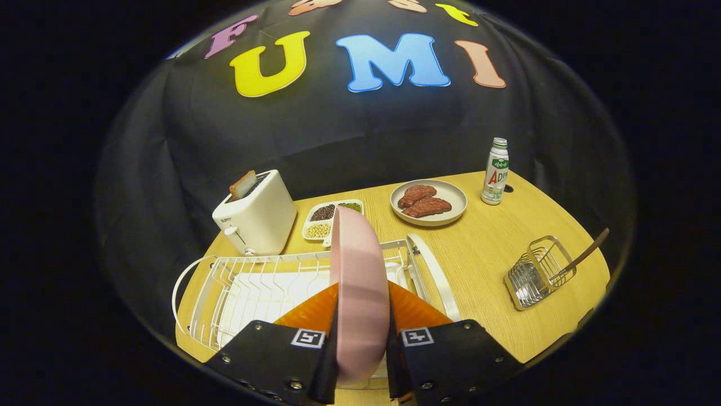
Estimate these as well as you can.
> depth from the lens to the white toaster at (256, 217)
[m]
The white toaster at (256, 217) sits about 0.333 m away.
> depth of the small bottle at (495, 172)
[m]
The small bottle at (495, 172) sits about 0.379 m away.
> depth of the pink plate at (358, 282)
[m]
The pink plate at (358, 282) sits about 0.100 m away.
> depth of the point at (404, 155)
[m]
The point at (404, 155) sits about 0.628 m away.
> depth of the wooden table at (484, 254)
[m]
The wooden table at (484, 254) sits about 0.303 m away.
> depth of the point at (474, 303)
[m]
The point at (474, 303) sits about 0.220 m away.
